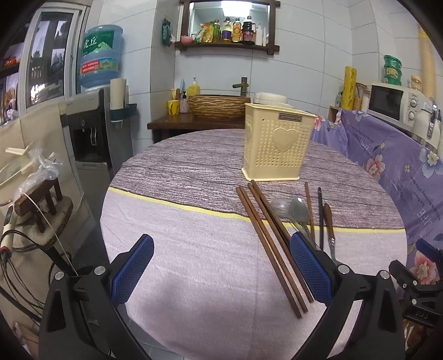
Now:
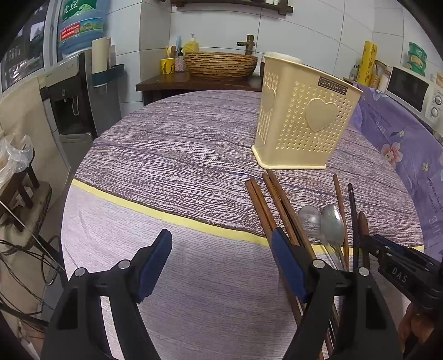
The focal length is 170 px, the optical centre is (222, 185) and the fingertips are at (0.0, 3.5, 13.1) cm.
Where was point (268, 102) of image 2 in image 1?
[249, 135]
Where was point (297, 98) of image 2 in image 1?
[265, 130]
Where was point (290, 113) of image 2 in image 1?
[262, 140]
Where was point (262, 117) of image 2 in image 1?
[246, 146]
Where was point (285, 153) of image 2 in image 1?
[263, 169]
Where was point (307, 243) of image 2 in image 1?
[279, 222]
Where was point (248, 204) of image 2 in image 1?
[237, 200]
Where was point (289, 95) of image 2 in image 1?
[259, 129]
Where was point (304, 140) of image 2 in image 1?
[276, 158]
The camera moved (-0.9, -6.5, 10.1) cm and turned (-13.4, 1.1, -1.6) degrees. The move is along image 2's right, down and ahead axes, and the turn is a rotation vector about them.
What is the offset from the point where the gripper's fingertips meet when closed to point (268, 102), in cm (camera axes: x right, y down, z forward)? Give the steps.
Match in image 1: (249, 135)
Lens distortion: too large to triangulate
Estimated depth: about 19.3 cm
Right of the camera: about 6.0 cm
Down from the camera: about -10.6 cm
Offset = (right, down, depth) - fingertips = (6.0, -10.6, 19.3) - (0.0, 3.5, 13.1) = (6.0, -14.1, 6.2) cm
Between the fingers? no
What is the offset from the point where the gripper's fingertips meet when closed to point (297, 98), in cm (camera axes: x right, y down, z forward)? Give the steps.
Match in image 1: (265, 130)
Lens distortion: too large to triangulate
Estimated depth: about 16.4 cm
Right of the camera: about 8.8 cm
Down from the camera: about -10.1 cm
Offset = (right, down, depth) - fingertips = (8.8, -10.1, 16.4) - (0.0, 3.5, 13.1) = (8.8, -13.6, 3.3) cm
Between the fingers? no
